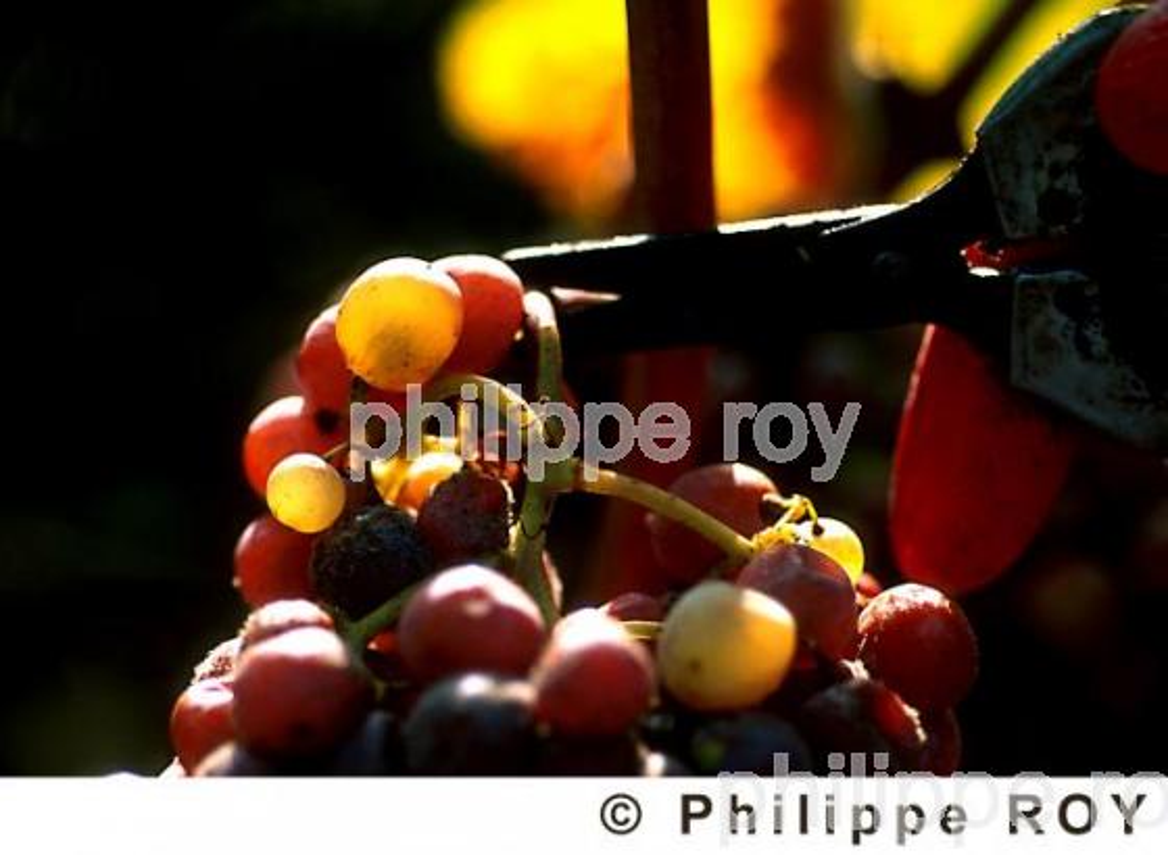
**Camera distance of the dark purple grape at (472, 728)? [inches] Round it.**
The camera is 12 inches from the dark purple grape at (472, 728).

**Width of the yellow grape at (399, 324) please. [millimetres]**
Probably around 14 millimetres.

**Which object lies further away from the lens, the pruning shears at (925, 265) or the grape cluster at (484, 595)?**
Looks like the pruning shears.

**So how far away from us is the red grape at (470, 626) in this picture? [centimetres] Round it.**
Roughly 32 centimetres from the viewpoint.

